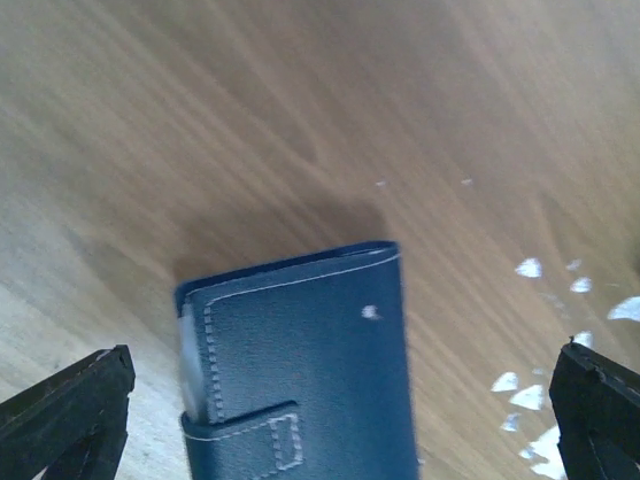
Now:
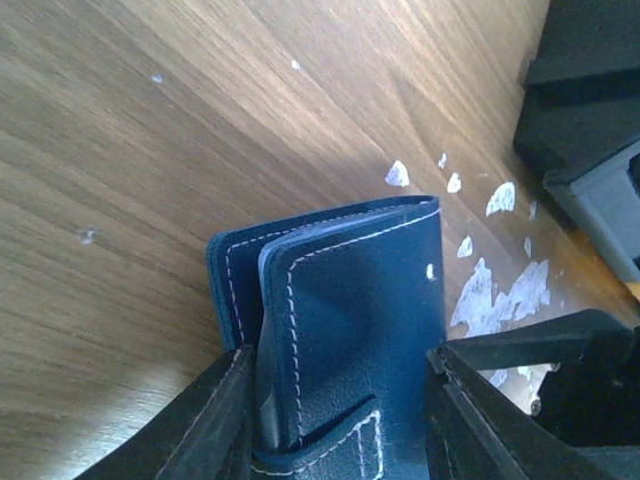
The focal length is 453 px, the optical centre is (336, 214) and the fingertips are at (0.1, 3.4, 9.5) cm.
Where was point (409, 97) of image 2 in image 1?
[553, 211]
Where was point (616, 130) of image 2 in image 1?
out of view
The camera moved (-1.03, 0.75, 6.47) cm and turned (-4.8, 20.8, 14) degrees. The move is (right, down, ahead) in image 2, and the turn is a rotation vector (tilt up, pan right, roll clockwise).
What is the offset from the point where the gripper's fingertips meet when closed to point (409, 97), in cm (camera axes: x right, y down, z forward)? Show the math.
In image 1: (553, 211)
Lens distortion: small
Without the rotation = (553, 211) rotated by (4.8, -20.8, -14) degrees = (365, 146)
Disparity in y = 146 - 97 = 49 px
Pixels from centre = 146 - 214 = -68 px
Depth = (focal length * move down - pixels from centre * move ahead) / disparity = (453 * 0.75 - (-68) * 6.47) / 49 = (339.75 - (-439.96)) / 49 = 779.71 / 49 = 15.9 cm
Right of the camera = (x - centre x) * depth / focal length = (409 - 336) * 15.9 / 453 = 2.6 cm
Down from the camera = (y - centre y) * depth / focal length = (97 - 214) * 15.9 / 453 = -4.1 cm
Offset = (right, down, depth) - fingertips = (2.6, -4.1, 15.9) - (0.1, 3.4, 9.5) = (2.5, -7.5, 6.4) cm
Between the fingers? no
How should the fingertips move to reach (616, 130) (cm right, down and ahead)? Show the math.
In image 1: out of view, so can't triangulate
Depth ~ 16.9 cm
Right of the camera ~ 10.6 cm
Down from the camera ~ -3.2 cm
Offset = (right, down, depth) - fingertips = (10.6, -3.2, 16.9) - (0.1, 3.4, 9.5) = (10.5, -6.6, 7.4) cm
Between the fingers? no
